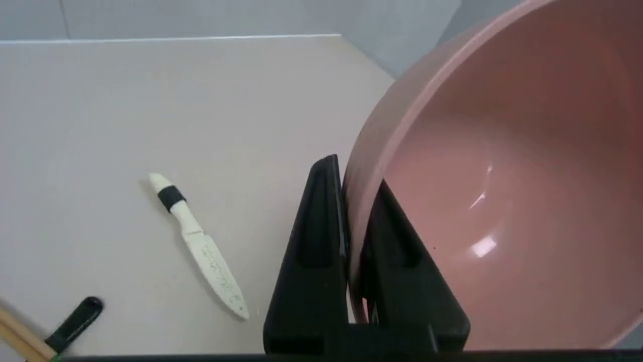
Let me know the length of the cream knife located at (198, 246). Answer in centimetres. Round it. 18 centimetres
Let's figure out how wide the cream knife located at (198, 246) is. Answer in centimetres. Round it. 2 centimetres
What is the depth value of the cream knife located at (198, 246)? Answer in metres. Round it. 0.33 metres
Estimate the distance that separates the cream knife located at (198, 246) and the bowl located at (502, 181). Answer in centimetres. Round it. 27 centimetres
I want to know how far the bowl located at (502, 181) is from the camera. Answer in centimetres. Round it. 16 centimetres
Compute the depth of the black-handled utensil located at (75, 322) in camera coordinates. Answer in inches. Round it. 10 inches
